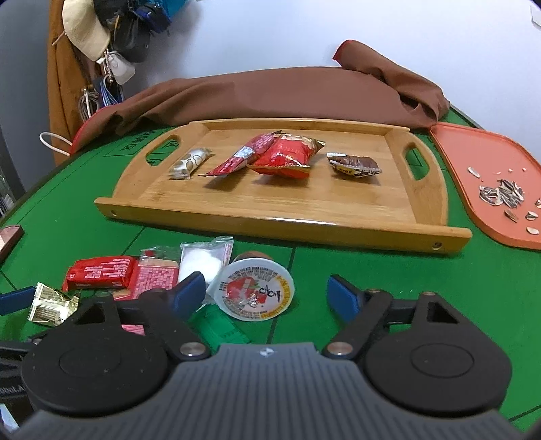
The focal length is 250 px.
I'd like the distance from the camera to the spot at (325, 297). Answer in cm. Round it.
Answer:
The depth is 17 cm.
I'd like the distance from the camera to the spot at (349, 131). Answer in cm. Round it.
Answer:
The depth is 38 cm.
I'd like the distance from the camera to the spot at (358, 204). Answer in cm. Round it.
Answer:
The depth is 23 cm.
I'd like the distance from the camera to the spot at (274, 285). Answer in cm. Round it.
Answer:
The depth is 15 cm.
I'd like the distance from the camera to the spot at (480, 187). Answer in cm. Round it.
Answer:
The depth is 25 cm.
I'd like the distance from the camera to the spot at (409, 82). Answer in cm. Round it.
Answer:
The depth is 46 cm.
